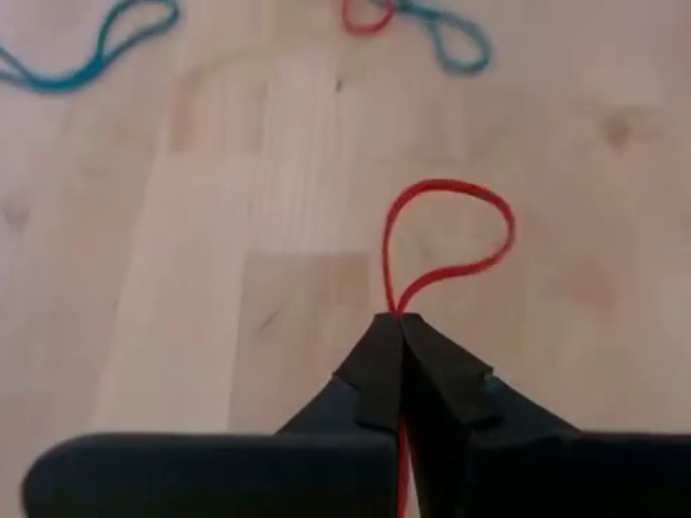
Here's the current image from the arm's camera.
Q: Looking at this photo, would you say the spot at pixel 334,292 is nearer to the camera than the spot at pixel 197,105?
A: yes
Q: i need the depth for the spot at pixel 69,350
A: 6.7 inches
Q: distance the spot at pixel 133,143 and the spot at pixel 366,239
A: 4.6 inches
Q: How far away from the viewer does the spot at pixel 671,193 sit?
A: 7.7 inches
Q: What's the straight distance from the spot at pixel 671,193 over to the spot at pixel 164,138?
A: 8.8 inches
Q: Let me know the depth of the spot at pixel 133,143.
A: 8.4 inches
Q: Estimate how far from the lens the spot at pixel 366,239 is.
A: 7.4 inches
